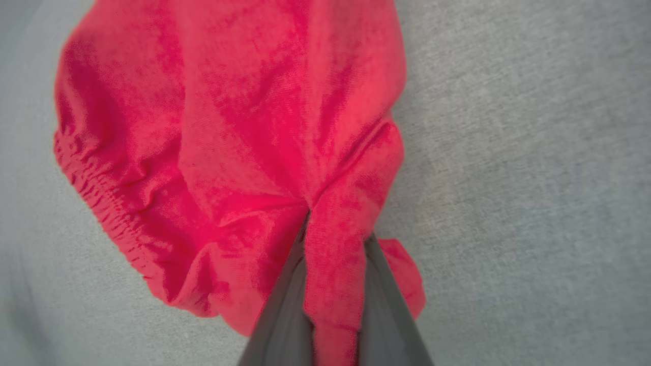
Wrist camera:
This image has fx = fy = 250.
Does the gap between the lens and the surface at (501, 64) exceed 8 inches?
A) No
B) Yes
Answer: A
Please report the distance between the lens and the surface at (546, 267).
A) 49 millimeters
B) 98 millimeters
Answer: B
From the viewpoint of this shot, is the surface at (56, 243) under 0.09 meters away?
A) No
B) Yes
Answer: A
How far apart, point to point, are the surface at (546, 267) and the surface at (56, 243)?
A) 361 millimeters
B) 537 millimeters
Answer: A
